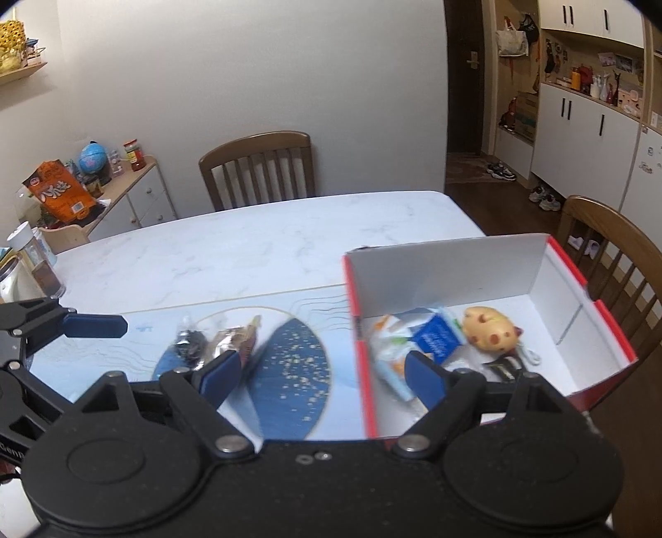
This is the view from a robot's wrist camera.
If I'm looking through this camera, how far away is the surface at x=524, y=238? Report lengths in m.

0.328 metres

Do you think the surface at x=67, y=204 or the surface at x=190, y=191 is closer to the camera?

the surface at x=67, y=204

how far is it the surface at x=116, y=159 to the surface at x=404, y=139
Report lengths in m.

1.295 metres

